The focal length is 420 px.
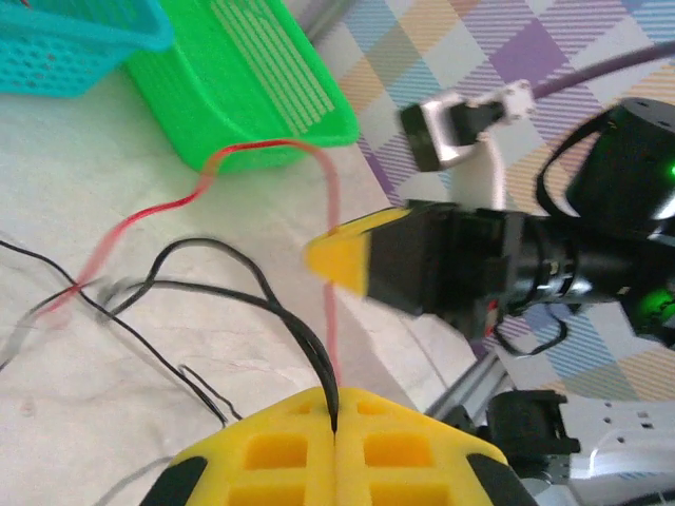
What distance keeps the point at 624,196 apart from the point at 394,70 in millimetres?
664

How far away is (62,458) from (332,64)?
0.831m

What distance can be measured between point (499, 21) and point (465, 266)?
637 mm

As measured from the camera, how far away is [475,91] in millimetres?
713

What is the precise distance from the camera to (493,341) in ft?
2.435

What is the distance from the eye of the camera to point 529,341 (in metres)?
0.707

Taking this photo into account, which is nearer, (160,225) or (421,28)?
(160,225)

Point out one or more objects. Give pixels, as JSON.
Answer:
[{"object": "red cable", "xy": [159, 209]}, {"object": "black cable", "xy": [276, 306]}]

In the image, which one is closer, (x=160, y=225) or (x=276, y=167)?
(x=160, y=225)

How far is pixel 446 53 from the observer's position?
0.733 meters

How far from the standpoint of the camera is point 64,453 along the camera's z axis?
0.242 metres

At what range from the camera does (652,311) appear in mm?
243

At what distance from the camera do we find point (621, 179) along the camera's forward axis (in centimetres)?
21.2

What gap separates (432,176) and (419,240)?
23.22 inches

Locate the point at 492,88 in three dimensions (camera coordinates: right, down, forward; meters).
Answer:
(0.272, -0.282, 0.696)

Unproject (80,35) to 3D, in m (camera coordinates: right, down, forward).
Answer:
(-0.163, -0.143, 0.267)

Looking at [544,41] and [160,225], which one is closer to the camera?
[160,225]

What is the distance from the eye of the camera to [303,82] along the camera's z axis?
56.6 centimetres
